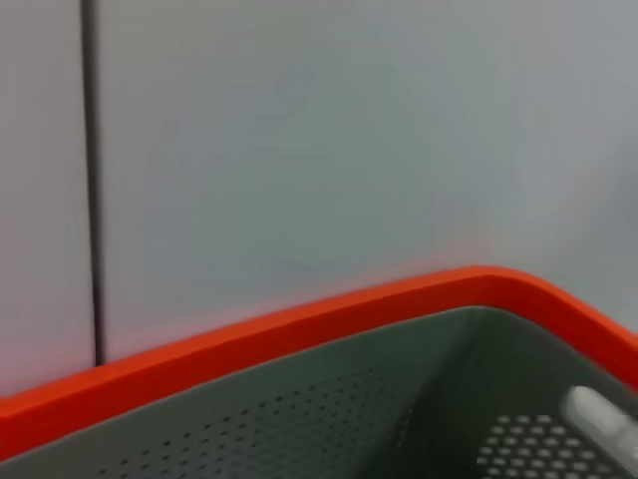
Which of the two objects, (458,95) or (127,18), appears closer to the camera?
(127,18)

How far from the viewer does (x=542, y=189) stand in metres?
0.362

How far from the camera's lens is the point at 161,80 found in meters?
0.193

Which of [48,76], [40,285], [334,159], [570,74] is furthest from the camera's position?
[570,74]

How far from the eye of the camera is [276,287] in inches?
11.00

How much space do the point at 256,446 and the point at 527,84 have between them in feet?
0.756

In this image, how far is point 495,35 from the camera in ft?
0.870

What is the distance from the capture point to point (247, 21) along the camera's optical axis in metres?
0.198

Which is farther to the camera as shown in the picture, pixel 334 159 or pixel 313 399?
pixel 313 399

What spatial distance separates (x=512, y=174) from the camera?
0.336 m

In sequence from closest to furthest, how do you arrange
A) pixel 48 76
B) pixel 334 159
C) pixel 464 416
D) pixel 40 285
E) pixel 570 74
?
pixel 48 76 → pixel 40 285 → pixel 334 159 → pixel 570 74 → pixel 464 416

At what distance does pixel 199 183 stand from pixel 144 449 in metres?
0.131

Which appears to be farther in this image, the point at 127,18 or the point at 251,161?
the point at 251,161

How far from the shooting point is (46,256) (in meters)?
0.207

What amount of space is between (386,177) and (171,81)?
116 mm

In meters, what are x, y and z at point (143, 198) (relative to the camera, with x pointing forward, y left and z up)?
(0.214, 0.059, 0.016)

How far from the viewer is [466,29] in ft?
0.830

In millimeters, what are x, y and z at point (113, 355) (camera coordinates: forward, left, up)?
(249, 81, -46)

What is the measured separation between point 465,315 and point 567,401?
0.072 metres

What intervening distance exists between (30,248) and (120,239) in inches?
1.16

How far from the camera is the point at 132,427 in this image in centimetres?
26.4

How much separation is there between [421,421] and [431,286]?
0.115 m

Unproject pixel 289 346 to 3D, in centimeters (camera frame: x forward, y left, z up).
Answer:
(29.4, 1.1, -5.0)
